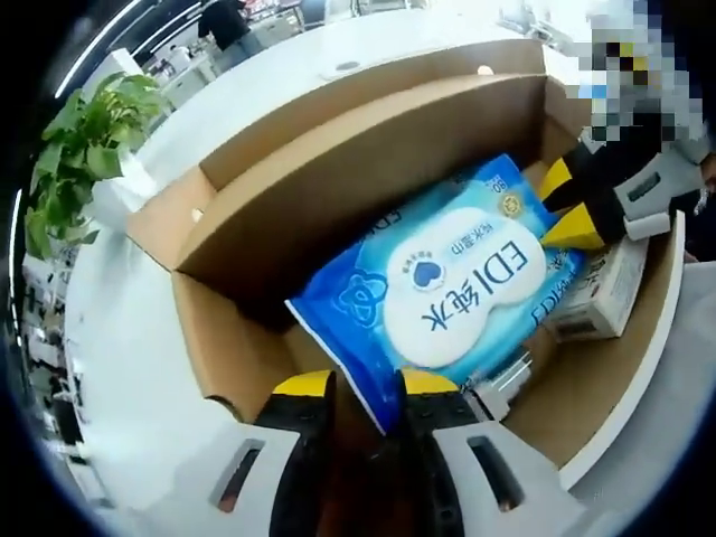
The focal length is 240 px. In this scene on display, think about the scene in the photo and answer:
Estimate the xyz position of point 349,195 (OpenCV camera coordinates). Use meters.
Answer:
(-0.009, -0.036, 0.117)

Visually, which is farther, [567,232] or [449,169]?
[449,169]

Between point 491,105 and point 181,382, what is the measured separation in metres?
0.346

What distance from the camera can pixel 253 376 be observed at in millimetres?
94

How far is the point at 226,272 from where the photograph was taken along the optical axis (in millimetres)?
106

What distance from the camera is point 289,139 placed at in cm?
20.3

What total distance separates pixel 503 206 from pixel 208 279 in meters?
0.179

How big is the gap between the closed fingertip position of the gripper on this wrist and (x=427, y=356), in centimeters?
3.6

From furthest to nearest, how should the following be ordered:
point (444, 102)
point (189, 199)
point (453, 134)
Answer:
point (189, 199) → point (453, 134) → point (444, 102)

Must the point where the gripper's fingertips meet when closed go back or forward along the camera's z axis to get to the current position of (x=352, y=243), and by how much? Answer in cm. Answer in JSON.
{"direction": "forward", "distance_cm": 2.4}

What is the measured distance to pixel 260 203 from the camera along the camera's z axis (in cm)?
9.2

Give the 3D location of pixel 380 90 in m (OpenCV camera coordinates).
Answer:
(0.016, -0.194, 0.207)

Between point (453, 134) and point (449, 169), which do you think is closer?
point (453, 134)

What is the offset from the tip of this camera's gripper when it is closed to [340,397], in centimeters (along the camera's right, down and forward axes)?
(-1.4, 3.3, 0.9)

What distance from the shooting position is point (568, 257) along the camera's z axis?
107mm

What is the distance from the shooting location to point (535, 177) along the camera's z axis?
6.43 inches

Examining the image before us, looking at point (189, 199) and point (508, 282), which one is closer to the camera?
point (508, 282)

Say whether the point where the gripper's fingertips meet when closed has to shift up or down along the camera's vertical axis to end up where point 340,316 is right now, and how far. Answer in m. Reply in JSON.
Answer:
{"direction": "up", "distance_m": 0.023}

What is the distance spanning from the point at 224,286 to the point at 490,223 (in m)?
0.158

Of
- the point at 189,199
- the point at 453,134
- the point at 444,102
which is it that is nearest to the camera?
the point at 444,102

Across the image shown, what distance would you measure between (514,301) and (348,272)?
95 mm

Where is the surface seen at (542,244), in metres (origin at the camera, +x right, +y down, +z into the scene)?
(0.111, -0.014, 0.120)

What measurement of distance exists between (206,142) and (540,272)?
470 mm

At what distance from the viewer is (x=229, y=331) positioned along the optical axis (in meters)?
0.100

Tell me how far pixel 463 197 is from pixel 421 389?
0.376ft

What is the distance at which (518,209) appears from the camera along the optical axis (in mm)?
130

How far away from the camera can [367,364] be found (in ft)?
0.375
